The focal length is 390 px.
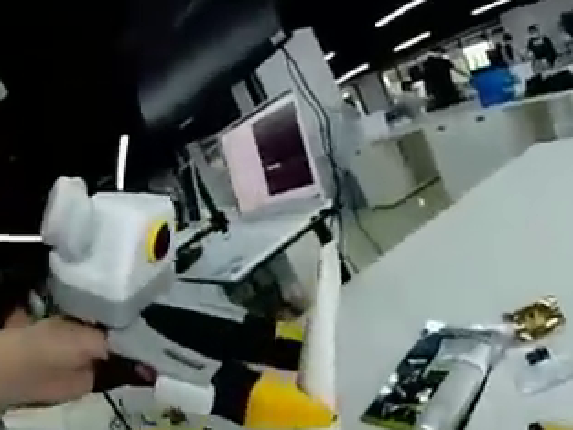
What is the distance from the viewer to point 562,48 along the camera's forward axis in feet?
13.109

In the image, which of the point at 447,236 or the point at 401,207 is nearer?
the point at 447,236

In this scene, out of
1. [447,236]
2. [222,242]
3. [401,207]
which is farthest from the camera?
[401,207]

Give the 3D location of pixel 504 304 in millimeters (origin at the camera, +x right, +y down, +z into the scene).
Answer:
(255, 104, 396)

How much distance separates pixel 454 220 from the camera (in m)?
0.739

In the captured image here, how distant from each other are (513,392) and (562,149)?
868mm

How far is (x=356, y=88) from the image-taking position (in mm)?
5242

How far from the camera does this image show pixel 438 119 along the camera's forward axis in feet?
9.791

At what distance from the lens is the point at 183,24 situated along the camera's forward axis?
745 millimetres

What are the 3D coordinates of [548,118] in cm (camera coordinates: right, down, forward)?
(188.2, -79.4, 234.3)

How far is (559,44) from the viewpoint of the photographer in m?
4.018

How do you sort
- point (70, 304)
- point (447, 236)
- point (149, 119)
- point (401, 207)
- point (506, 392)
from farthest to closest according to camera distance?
point (401, 207), point (149, 119), point (447, 236), point (506, 392), point (70, 304)

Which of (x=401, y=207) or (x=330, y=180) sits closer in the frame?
(x=330, y=180)

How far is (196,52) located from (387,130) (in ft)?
10.539

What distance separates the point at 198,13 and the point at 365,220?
3.427 metres

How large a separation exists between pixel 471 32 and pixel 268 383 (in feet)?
18.871

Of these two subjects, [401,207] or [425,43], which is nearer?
[401,207]

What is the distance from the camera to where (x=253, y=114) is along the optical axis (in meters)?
0.863

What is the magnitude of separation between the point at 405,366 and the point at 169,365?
0.942 ft

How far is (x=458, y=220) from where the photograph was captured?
730mm

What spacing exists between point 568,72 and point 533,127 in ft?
1.778

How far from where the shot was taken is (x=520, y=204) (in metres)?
0.650

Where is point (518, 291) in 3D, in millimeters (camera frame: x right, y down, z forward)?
(280, 90, 403)
